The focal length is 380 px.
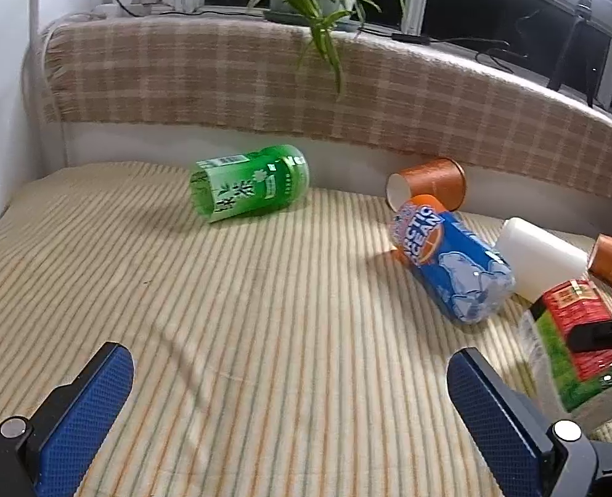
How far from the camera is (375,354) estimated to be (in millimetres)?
278

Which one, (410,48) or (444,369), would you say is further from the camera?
(410,48)

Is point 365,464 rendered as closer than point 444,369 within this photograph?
Yes

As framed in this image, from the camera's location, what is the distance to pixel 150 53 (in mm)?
393

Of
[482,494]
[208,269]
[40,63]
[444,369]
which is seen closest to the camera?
[482,494]

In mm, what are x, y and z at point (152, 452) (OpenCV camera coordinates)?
(-88, 121, 185)

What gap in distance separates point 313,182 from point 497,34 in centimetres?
109.4

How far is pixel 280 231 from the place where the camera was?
395mm

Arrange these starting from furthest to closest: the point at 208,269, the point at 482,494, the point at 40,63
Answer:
the point at 40,63 → the point at 208,269 → the point at 482,494

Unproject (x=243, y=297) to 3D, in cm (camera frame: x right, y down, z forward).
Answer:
(-5.1, 4.0, 30.7)

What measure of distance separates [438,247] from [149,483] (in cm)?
28.8

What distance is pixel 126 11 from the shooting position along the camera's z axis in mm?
489

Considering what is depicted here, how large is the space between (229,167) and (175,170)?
5.73 inches

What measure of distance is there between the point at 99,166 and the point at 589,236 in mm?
826

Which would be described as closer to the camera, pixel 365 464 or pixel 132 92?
pixel 365 464

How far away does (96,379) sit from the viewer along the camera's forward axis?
0.267ft

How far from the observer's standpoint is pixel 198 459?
18.9cm

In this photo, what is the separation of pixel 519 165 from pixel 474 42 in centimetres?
88.2

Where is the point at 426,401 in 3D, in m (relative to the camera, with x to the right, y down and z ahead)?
(0.087, 0.109, 0.245)

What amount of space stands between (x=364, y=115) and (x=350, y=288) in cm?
23.3

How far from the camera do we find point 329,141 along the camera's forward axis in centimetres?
47.4

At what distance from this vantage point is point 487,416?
3.21 inches

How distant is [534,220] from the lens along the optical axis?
53.3 centimetres
